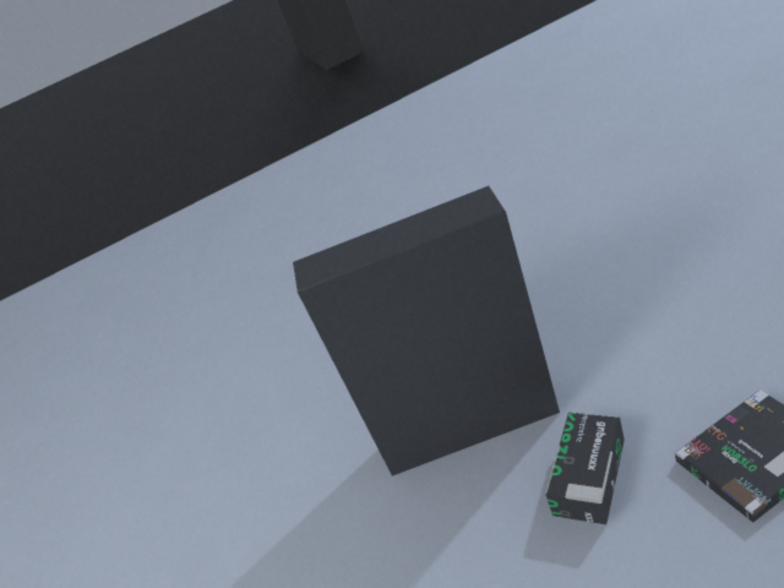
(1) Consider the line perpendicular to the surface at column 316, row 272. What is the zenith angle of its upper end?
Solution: 0 degrees
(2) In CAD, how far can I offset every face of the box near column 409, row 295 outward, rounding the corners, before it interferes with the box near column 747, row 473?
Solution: 2.8 inches
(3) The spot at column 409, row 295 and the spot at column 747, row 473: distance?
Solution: 7.4 inches
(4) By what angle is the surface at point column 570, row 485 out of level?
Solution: 0 degrees
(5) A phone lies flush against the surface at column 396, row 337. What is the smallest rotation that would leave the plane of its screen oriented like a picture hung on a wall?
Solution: 0 degrees
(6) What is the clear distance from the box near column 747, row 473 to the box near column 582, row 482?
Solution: 1.1 inches
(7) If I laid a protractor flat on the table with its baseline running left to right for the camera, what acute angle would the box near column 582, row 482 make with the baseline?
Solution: 67 degrees
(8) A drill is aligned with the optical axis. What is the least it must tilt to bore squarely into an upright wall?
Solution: 36 degrees
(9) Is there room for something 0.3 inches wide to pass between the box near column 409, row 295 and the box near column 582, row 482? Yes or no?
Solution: yes
